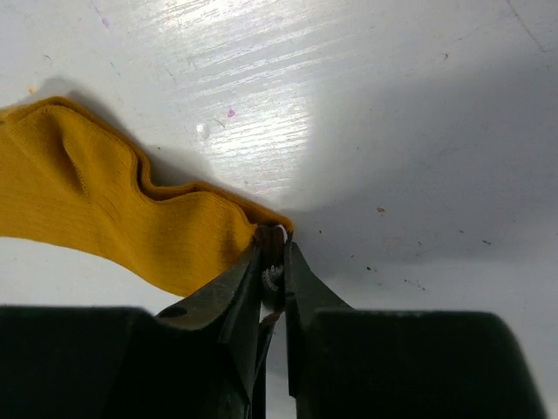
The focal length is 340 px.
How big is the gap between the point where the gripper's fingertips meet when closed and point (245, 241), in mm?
14

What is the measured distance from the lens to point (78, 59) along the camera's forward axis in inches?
5.27

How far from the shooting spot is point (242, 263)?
0.12 m

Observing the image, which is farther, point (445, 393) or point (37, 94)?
point (37, 94)

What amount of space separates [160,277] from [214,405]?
11.9cm

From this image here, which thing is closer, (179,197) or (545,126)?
(545,126)

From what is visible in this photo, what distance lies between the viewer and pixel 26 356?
0.103 ft

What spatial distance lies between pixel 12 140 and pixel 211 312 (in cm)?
13.8

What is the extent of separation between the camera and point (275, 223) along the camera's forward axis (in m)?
0.15

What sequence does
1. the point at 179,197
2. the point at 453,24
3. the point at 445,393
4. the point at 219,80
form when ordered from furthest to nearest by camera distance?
1. the point at 179,197
2. the point at 219,80
3. the point at 453,24
4. the point at 445,393

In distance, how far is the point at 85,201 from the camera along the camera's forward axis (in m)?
0.17

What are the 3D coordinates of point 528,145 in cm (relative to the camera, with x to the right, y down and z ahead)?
(7.3, -1.9, 10.2)

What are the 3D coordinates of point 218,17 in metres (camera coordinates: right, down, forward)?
(-0.022, -0.061, 0.109)

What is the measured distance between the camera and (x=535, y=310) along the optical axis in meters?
0.14

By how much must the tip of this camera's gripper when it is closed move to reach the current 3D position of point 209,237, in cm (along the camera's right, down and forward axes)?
(-3.0, -0.4, 1.0)

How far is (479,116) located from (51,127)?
0.536 ft

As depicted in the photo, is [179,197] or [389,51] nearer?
[389,51]

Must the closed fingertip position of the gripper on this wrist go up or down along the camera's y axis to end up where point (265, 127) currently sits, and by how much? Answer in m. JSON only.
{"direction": "up", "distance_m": 0.048}

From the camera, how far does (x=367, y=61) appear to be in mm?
103

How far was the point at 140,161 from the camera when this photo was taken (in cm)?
15.0

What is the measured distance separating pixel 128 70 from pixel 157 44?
1.8 centimetres

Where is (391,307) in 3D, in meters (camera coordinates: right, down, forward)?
(0.049, 0.046, 0.159)

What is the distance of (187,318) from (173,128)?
0.301 feet

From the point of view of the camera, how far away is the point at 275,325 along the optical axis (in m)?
0.19

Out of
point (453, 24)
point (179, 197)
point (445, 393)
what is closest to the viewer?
point (445, 393)

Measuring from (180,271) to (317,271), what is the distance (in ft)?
0.23

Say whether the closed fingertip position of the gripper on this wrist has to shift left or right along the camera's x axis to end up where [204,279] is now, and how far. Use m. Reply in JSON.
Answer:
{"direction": "left", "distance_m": 0.037}
